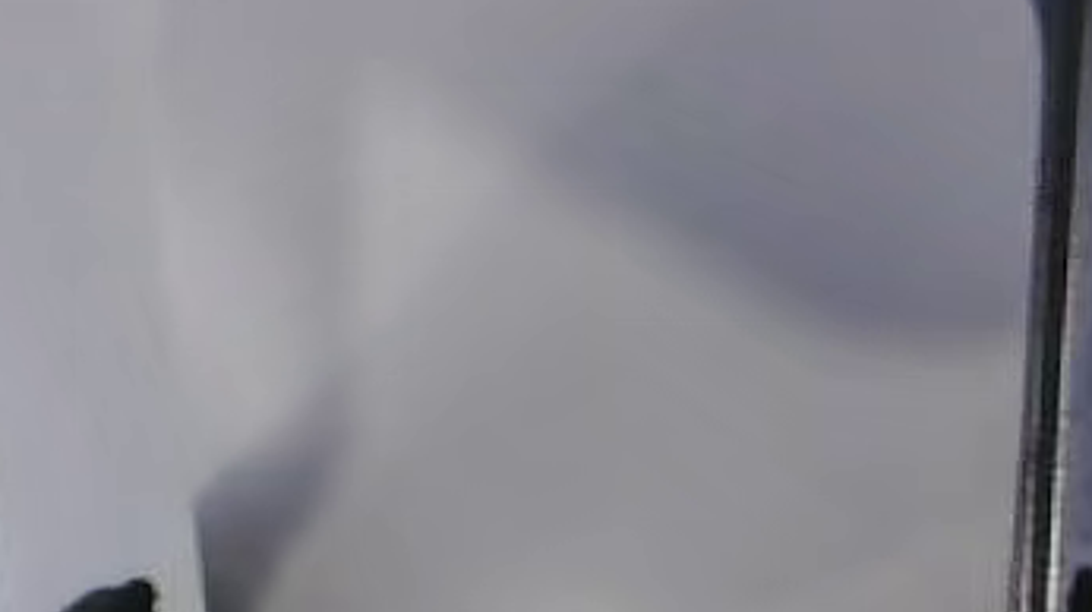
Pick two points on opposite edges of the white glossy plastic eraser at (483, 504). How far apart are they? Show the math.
True size ≈ 5.9 cm
Edges: (197, 504), (1011, 504)
Apparent size = 1011 - 197 = 814 px
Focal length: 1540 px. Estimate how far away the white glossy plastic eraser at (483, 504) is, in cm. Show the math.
Distance = focal length * true size / apparent size = 1540 * 5.9 / 814 = 11.2 cm
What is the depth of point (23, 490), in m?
0.158
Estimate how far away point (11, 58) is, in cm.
14.1
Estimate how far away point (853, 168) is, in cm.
10.3
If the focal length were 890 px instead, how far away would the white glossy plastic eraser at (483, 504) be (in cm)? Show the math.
Distance = focal length * true size / apparent size = 890 * 5.9 / 814 = 6.5 cm
